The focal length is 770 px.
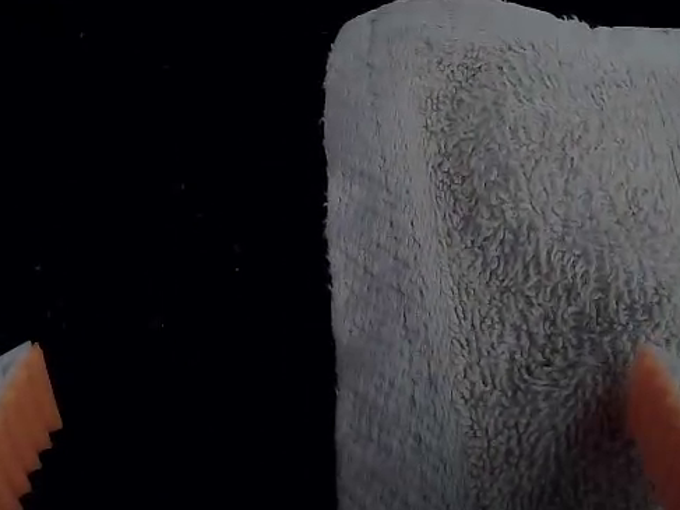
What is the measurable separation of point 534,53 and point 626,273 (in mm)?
43

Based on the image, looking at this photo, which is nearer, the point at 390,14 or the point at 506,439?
the point at 506,439

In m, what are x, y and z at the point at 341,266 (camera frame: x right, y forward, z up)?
(0.000, 0.120, -0.002)

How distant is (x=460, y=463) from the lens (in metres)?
0.107

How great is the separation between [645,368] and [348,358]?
4.5cm

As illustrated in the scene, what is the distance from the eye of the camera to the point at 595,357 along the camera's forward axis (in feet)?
0.372

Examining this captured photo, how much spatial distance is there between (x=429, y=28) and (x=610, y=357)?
0.065 metres

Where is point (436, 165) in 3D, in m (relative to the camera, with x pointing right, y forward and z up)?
(0.016, 0.124, 0.015)

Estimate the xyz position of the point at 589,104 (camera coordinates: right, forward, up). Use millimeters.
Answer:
(45, 131, 27)

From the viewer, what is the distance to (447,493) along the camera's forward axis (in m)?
0.105

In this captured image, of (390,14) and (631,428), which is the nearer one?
(631,428)

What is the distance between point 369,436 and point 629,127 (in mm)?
72

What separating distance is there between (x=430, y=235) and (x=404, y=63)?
0.032 m

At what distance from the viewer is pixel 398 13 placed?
0.133 meters

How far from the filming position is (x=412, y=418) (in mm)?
109

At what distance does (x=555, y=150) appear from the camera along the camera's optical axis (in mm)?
125

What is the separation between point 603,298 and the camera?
117 millimetres

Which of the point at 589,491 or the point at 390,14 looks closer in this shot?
the point at 589,491

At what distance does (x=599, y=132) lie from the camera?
129 millimetres

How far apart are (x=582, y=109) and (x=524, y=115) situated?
12 millimetres

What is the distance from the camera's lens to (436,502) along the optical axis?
10.5 centimetres
